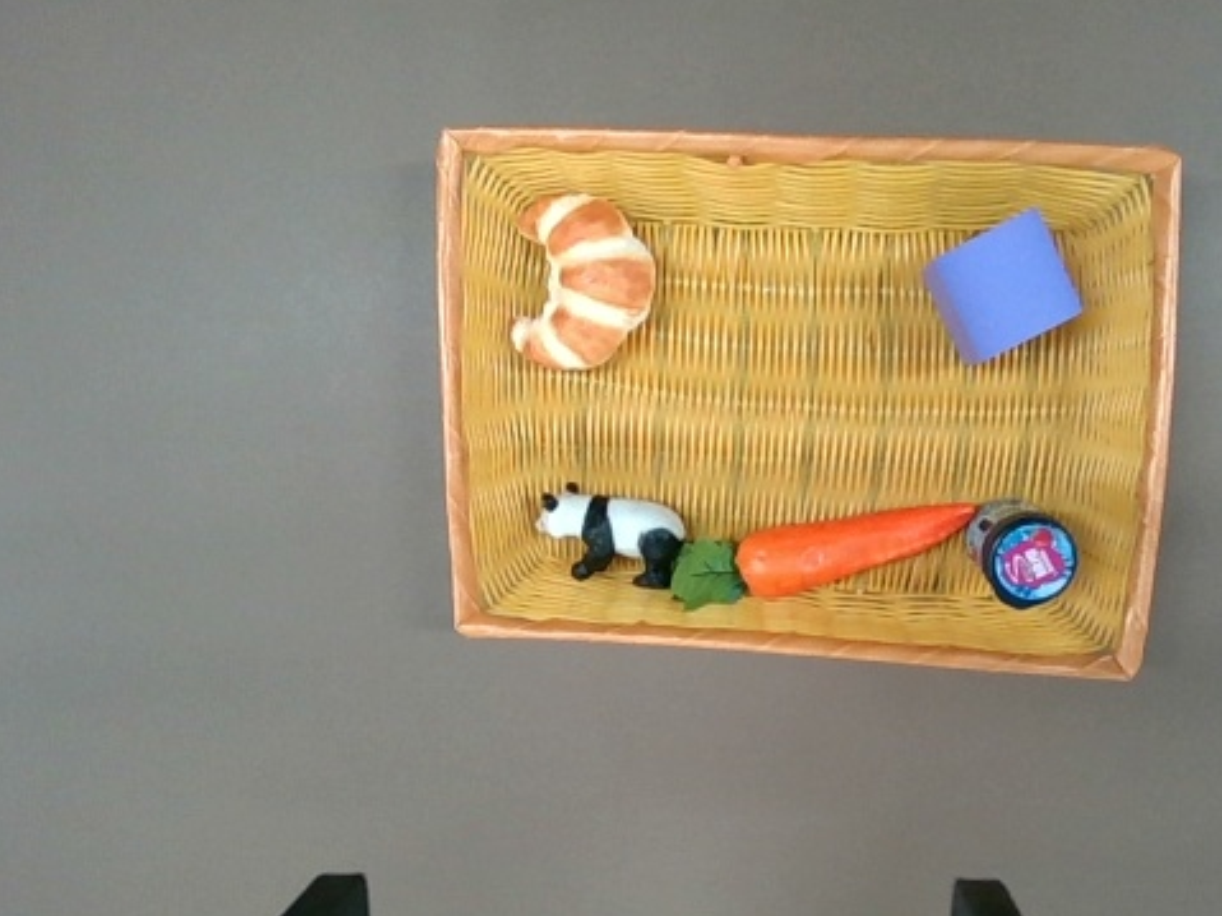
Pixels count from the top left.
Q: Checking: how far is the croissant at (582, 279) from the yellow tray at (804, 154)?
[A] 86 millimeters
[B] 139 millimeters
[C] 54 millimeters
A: [B] 139 millimeters
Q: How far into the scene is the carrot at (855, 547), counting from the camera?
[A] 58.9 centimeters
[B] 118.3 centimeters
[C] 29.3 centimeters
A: [A] 58.9 centimeters
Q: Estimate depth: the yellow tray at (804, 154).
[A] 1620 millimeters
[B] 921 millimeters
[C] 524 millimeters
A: [C] 524 millimeters
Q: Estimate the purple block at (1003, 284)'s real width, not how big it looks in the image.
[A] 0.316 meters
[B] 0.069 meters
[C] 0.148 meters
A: [B] 0.069 meters
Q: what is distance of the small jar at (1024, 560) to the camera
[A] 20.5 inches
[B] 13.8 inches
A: [A] 20.5 inches
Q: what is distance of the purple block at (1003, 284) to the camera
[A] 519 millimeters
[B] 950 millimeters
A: [A] 519 millimeters
